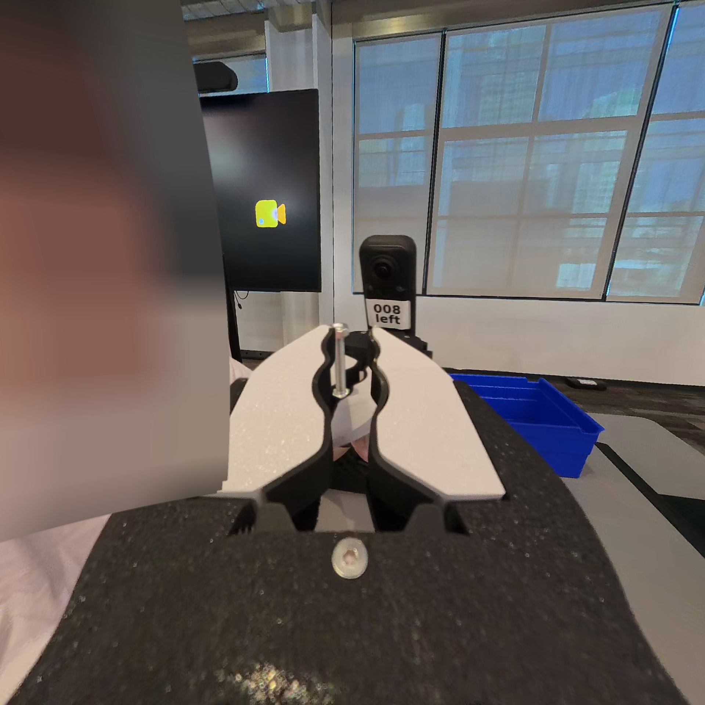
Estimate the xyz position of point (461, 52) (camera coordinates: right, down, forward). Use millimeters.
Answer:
(869, -2393, 2361)

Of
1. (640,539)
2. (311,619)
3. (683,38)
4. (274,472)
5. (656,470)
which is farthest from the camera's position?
(683,38)

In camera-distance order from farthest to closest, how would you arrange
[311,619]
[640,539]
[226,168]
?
1. [226,168]
2. [640,539]
3. [311,619]

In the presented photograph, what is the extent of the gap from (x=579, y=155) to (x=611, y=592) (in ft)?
11.178

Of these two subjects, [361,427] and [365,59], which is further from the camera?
[365,59]

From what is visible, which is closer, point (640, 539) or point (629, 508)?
point (640, 539)

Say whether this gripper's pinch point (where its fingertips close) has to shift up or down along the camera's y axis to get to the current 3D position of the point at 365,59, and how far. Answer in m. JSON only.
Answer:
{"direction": "up", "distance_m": 2.459}

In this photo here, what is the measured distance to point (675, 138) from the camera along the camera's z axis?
226.4cm

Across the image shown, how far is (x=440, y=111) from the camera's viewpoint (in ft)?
8.207

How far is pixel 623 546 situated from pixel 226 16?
153.47 inches

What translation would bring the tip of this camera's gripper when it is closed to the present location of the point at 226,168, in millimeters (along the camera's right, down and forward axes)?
(-668, -968, 1431)

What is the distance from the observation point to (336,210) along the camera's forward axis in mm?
2790

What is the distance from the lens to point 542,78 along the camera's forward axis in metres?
2.317

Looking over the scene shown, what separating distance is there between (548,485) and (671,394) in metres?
3.757

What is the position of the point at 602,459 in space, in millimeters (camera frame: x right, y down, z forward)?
(461, 199, 547)

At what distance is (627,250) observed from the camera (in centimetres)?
253.6

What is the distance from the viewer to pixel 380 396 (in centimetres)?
9.2

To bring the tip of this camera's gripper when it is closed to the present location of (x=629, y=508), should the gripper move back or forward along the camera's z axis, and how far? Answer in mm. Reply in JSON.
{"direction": "forward", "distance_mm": 298}

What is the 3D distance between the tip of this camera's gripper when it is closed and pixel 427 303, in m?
2.883

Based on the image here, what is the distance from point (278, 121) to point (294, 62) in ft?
4.636

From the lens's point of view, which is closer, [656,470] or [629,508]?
[629,508]

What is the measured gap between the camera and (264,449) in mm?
71

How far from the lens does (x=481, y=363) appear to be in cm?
294.9

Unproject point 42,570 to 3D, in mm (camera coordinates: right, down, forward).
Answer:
(-227, 160, 217)

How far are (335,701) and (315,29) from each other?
10.209 ft

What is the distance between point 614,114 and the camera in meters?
2.299

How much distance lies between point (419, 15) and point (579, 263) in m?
2.360
